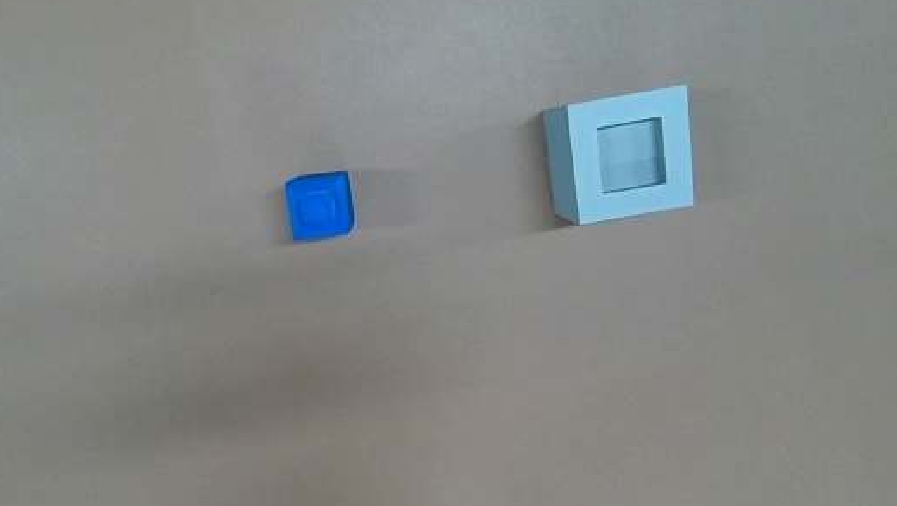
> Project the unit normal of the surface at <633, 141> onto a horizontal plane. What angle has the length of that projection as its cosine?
Roughly 86°
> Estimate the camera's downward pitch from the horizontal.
Roughly 79°
